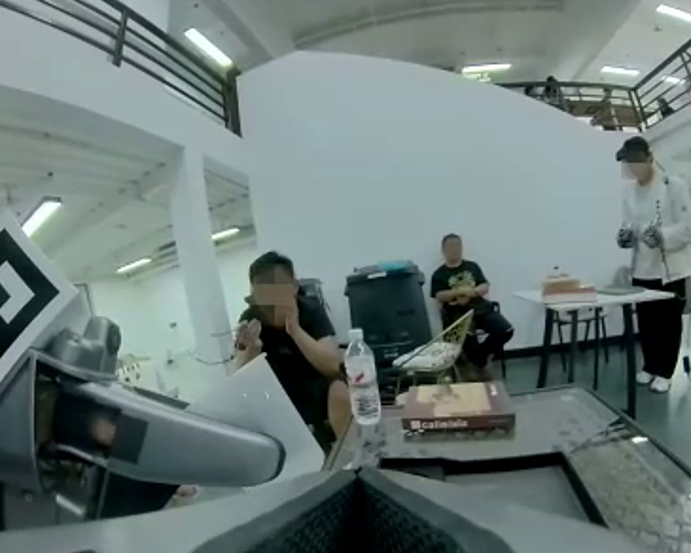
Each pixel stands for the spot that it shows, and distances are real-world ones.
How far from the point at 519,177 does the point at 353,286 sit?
1.93 meters

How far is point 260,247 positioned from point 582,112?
519.1 cm

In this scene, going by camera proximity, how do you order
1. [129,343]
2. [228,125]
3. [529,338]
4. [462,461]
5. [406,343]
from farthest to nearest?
[129,343], [228,125], [529,338], [406,343], [462,461]

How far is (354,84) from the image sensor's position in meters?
2.85

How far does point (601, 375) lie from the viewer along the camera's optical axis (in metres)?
1.67

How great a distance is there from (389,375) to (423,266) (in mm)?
1141

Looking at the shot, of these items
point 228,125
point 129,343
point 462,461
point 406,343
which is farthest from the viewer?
point 129,343

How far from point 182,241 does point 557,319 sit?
323.9 centimetres

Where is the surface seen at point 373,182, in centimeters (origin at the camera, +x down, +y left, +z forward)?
(-92.1, -27.1, 279.7)

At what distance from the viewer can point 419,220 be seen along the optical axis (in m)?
2.69

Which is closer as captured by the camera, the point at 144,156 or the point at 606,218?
the point at 606,218

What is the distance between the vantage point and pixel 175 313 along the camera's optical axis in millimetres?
5159

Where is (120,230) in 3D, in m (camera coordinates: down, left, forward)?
(-0.862, 3.550, 3.964)

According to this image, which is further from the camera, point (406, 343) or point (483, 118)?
point (483, 118)

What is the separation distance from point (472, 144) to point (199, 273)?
8.854 feet

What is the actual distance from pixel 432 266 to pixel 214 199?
3.19 meters

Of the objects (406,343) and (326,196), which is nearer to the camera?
(406,343)

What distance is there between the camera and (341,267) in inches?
112.59

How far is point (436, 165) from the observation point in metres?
2.65

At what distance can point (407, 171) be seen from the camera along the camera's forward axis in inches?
106.98

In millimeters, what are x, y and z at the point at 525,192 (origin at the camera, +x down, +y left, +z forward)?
(-850, -1673, 2449)

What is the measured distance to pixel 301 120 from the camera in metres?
3.00

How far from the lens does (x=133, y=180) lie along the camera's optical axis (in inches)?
115.86
